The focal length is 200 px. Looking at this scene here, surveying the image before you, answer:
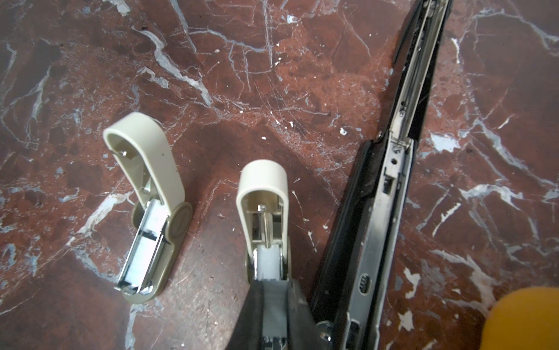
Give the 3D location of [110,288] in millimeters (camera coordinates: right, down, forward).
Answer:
(-112, 73, 136)

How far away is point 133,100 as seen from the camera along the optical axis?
0.177 m

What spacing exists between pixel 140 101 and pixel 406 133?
0.215 m

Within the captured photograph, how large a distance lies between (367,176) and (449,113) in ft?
0.329

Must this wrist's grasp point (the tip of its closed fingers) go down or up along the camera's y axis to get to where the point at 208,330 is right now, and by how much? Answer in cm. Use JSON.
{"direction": "down", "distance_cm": 4.2}

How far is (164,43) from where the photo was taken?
0.194 meters

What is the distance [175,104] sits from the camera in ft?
0.571

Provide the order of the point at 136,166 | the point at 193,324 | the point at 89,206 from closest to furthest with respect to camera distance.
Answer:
1. the point at 136,166
2. the point at 193,324
3. the point at 89,206

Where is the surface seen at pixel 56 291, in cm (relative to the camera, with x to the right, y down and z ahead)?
(-15.1, 7.5, 13.7)

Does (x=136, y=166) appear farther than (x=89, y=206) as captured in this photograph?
No

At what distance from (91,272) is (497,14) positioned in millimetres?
401

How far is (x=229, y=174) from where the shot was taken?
0.507 feet

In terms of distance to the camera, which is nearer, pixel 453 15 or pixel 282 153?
pixel 282 153

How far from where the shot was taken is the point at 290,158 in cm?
15.6

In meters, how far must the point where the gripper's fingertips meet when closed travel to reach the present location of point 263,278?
0.006

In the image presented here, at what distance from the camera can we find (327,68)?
178 millimetres

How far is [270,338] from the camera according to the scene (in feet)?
0.259

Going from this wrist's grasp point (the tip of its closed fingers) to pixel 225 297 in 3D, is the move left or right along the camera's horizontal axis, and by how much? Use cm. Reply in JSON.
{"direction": "left", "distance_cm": 3.0}

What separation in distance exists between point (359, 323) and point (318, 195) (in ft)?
0.245

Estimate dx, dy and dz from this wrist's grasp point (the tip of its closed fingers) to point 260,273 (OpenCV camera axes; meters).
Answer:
(-0.005, -0.004, 0.007)

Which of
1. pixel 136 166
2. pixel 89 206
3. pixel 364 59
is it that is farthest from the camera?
pixel 364 59

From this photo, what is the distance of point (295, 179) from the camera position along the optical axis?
151 mm

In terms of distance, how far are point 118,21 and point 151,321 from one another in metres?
0.264

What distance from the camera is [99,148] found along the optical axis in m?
0.166

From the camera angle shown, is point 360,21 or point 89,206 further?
point 360,21

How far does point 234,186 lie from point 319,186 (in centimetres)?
6.5

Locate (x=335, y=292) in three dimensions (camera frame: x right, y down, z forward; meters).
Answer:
(0.039, 0.067, 0.121)
